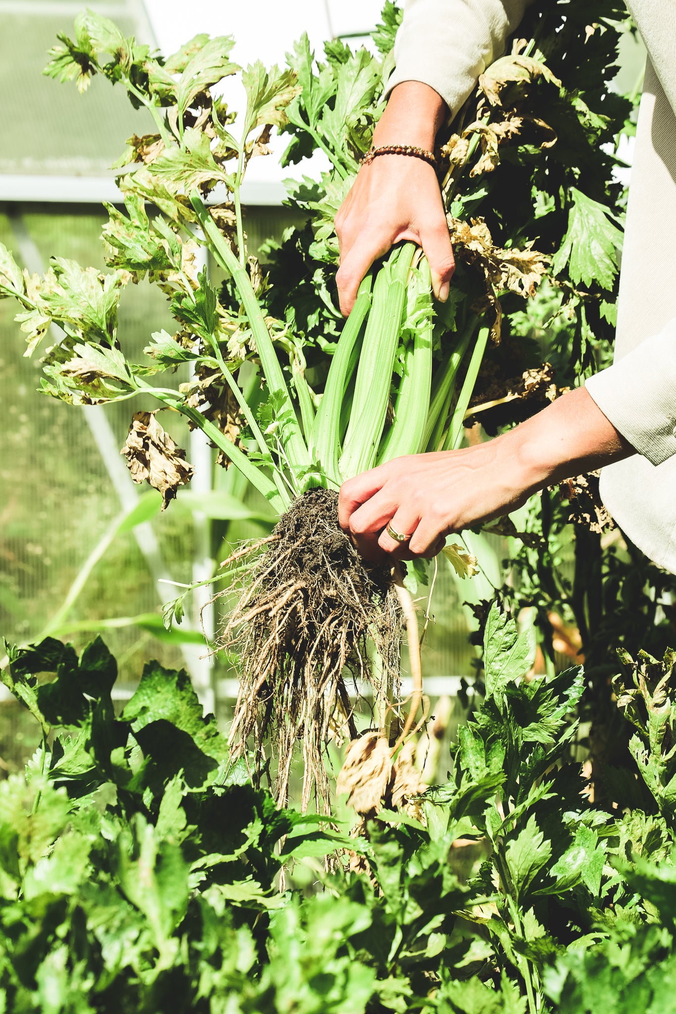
Q: Could you estimate how far pixel [658, 379] is from the camera?
A: 558 mm
Q: Camera distance of the tangled root near [309, 641]?
A: 698 mm
Q: The pale green stalk near [257, 333] is how far from the camera?
A: 719 mm
